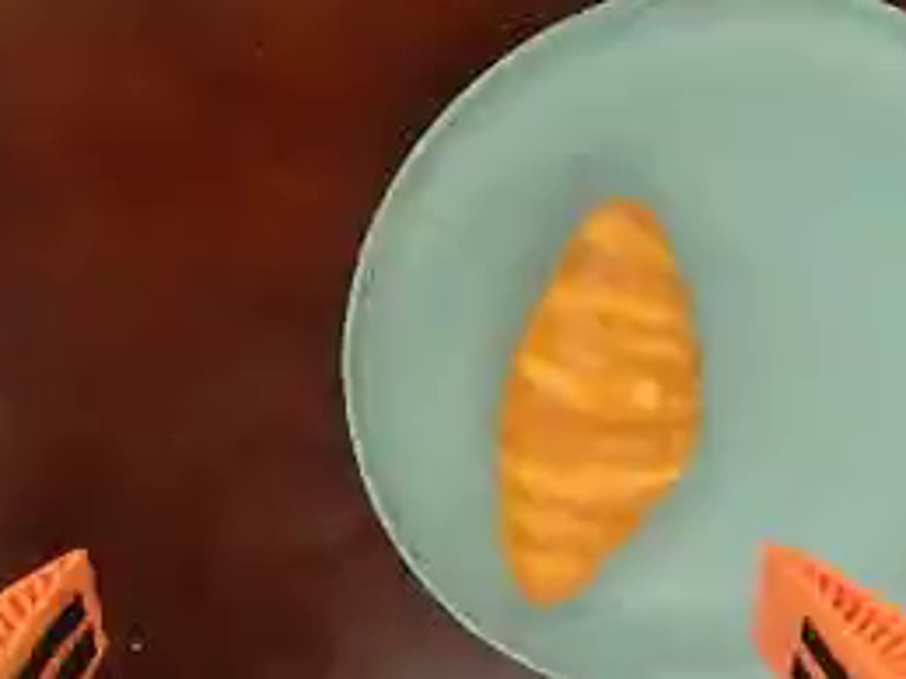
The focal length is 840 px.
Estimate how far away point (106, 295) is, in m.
0.314
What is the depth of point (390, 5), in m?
0.288
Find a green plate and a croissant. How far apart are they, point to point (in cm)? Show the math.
Green plate: at (904, 295), depth ≈ 29.3 cm
Croissant: at (603, 404), depth ≈ 27.0 cm
Offset in the image plane ≈ 11.7 cm
Depth offset = 29.3 - 27.0 = 2.3 cm
Distance = sqrt(offset in the image plane^2 + depth offset^2) = sqrt(11.7^2 + 2.3^2) = 11.9 cm
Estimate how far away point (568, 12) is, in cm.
28.5
